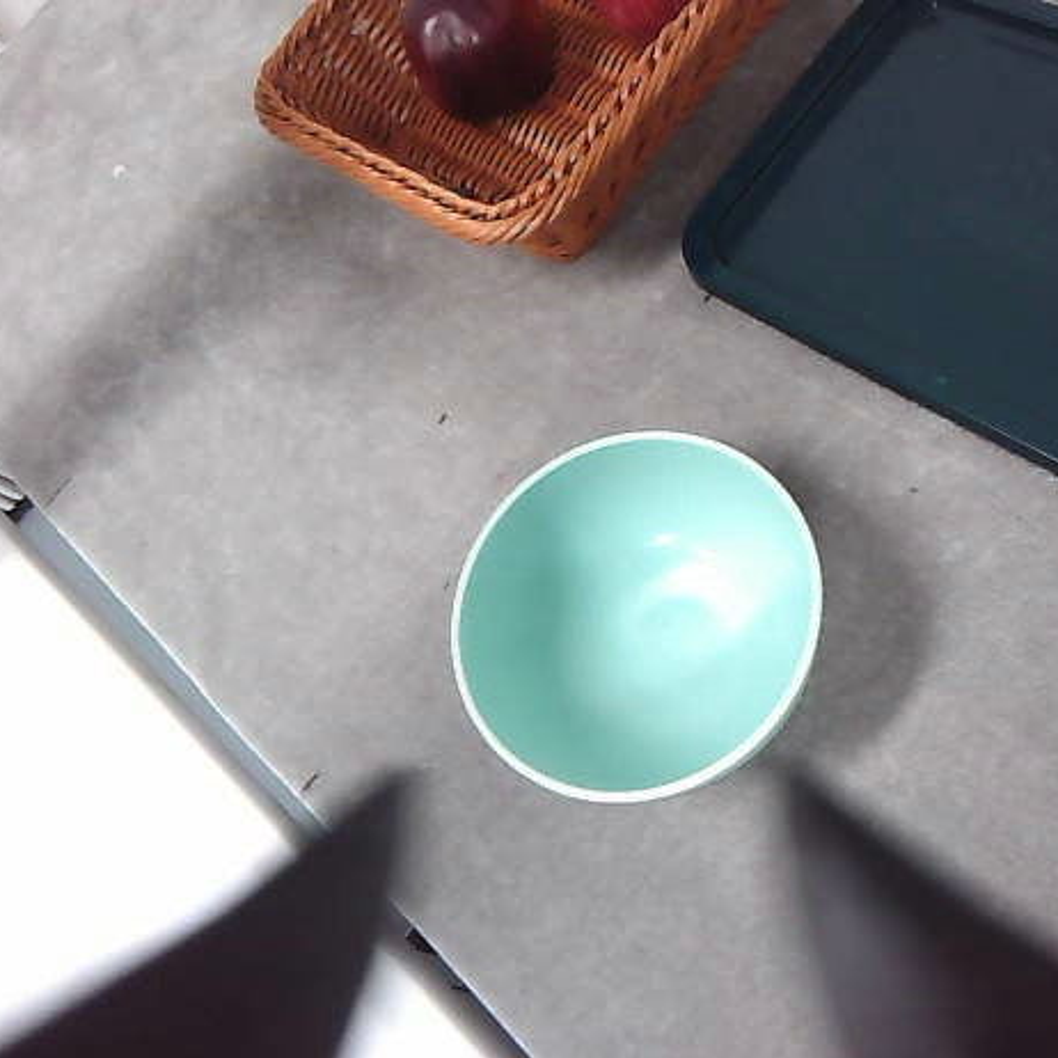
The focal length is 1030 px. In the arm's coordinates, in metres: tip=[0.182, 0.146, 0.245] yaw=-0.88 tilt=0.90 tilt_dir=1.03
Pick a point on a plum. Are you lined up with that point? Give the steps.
Plum: pixel (482, 51)
Spot straight below the gripper: (873, 956)
Gap right in the picture: about -0.114 m
Gap up in the picture: about 0.358 m
Picture right, in the arm's axes = (cos(yaw), sin(yaw)) = (cos(-0.88), sin(-0.88)) = (0.637, -0.771)
Picture up, in the arm's axes = (-sin(yaw), cos(yaw)) = (0.771, 0.637)
Move = gap right * picture right + gap up * picture up = -0.114 * (0.637, -0.771) + 0.358 * (0.771, 0.637) = (0.203, 0.316) m
Target = tip + move = (0.182, 0.146) + (0.203, 0.316) = (0.385, 0.462) m
Length of the move = sqrt(0.203^2 + 0.316^2) = 0.376 m
Lined up (within 0.02 m)? 0.376 >= 0.02, so no
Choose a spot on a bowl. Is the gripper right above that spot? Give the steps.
Bowl: pixel (637, 614)
Spot straight below the gripper: (873, 956)
Gap right in the picture: about -0.067 m
Gap up in the picture: about 0.112 m
Picture right, in the arm's axes = (cos(yaw), sin(yaw)) = (cos(-0.88), sin(-0.88)) = (0.637, -0.771)
Picture up, in the arm's axes = (-sin(yaw), cos(yaw)) = (0.771, 0.637)
Move = gap right * picture right + gap up * picture up = -0.067 * (0.637, -0.771) + 0.112 * (0.771, 0.637) = (0.044, 0.123) m
Target = tip + move = (0.182, 0.146) + (0.044, 0.123) = (0.226, 0.269) m
Length of the move = sqrt(0.044^2 + 0.123^2) = 0.131 m
Lined up (within 0.02 m)? 0.131 >= 0.02, so no
